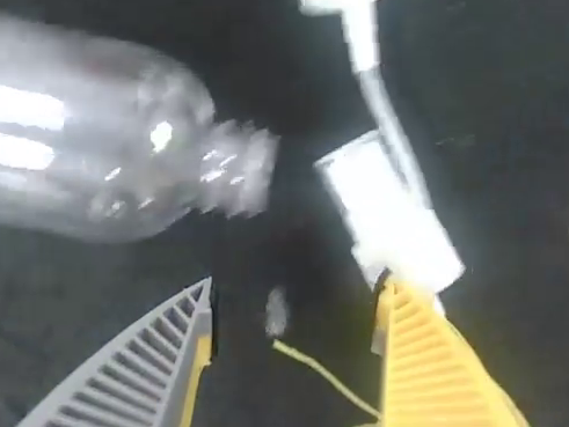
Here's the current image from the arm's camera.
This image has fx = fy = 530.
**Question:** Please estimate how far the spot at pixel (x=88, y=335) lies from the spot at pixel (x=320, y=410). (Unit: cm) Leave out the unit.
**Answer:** 7.5

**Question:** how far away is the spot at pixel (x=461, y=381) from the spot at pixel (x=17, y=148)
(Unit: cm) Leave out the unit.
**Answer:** 13.1

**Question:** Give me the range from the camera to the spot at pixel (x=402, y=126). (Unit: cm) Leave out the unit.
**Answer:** 15.0

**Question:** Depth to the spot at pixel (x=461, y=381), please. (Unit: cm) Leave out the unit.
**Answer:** 9.7

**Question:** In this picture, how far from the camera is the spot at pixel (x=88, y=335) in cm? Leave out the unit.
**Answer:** 16.1

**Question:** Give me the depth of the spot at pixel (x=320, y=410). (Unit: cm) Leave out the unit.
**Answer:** 15.9

